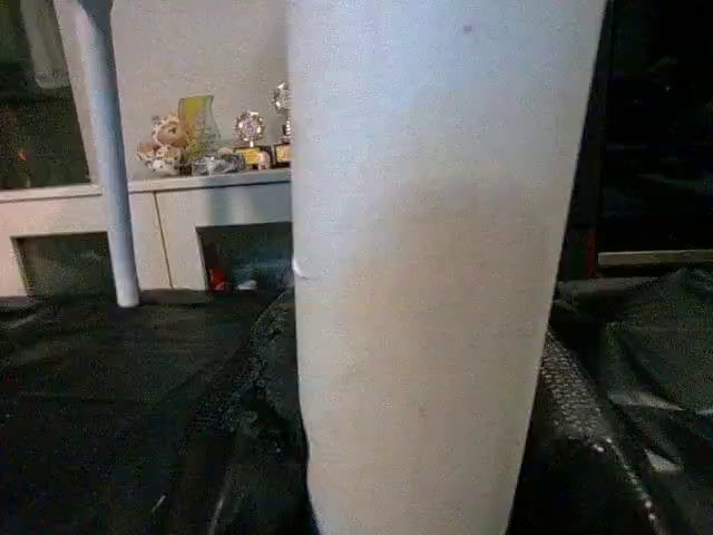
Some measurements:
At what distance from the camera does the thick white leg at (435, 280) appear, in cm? Maybe 5.3 centimeters.
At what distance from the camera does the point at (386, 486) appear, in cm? Maybe 6.4 centimeters.
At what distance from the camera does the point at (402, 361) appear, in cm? Maybe 5.7 centimeters.
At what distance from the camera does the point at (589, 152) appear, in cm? Maybe 63.3 centimeters.
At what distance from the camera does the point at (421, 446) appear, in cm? Maybe 6.1 centimeters.
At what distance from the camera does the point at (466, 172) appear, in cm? Maybe 4.9 centimeters.
